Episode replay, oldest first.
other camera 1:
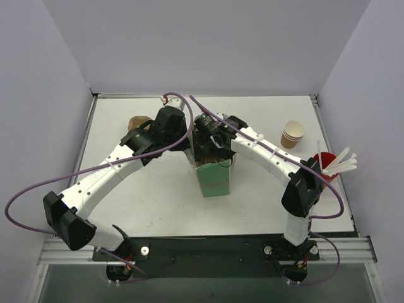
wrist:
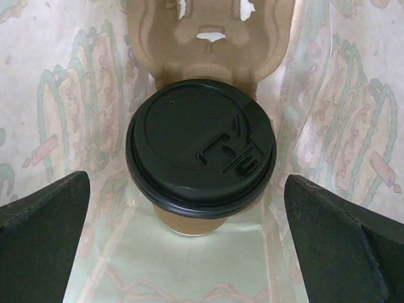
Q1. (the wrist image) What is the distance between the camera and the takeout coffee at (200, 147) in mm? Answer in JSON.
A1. {"answer_mm": 178}

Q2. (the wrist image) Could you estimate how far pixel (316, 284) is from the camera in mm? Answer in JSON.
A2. {"answer_mm": 114}

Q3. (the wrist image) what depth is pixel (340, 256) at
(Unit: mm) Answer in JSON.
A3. {"answer_mm": 96}

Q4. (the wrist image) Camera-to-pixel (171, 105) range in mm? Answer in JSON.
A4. {"answer_mm": 186}

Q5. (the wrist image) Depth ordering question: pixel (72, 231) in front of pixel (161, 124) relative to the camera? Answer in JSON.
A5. {"answer": true}

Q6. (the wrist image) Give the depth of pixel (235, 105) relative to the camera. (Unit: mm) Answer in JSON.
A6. {"answer_mm": 191}

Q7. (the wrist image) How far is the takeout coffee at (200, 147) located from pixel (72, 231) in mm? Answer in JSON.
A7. {"answer_mm": 77}

